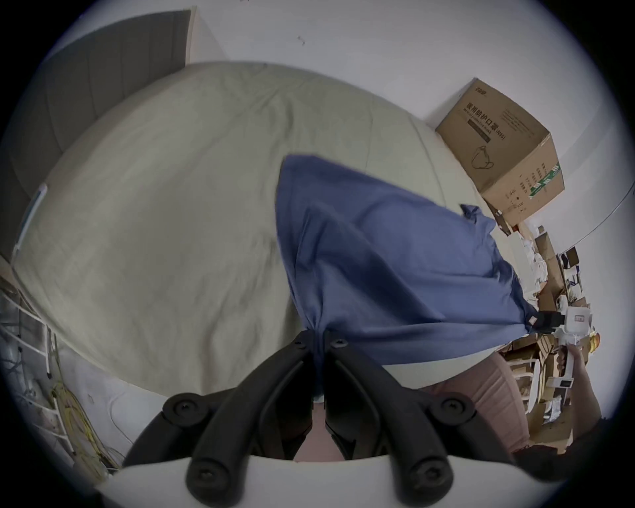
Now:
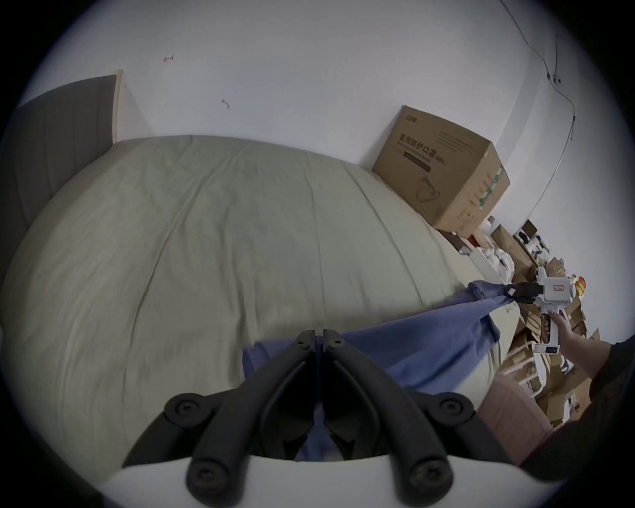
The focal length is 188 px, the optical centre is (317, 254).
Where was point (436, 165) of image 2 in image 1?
[496, 139]
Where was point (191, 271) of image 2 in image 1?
[263, 135]
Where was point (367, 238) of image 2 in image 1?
[414, 165]
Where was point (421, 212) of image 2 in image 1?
[473, 178]
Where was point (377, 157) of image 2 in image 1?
[442, 119]
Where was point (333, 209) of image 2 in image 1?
[389, 136]
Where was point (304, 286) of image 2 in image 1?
[352, 167]
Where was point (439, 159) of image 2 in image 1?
[499, 133]
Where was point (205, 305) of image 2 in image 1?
[269, 153]
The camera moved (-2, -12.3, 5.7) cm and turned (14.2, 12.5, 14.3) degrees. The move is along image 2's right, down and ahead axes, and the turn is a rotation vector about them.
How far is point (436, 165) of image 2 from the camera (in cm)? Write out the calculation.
Same point in image 1: (496, 139)
Lens distortion: too large to triangulate
Estimated depth ≈ 71.3 cm
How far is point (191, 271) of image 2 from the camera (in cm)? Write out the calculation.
Same point in image 1: (263, 135)
Lens distortion: too large to triangulate
Estimated depth ≈ 22.3 cm
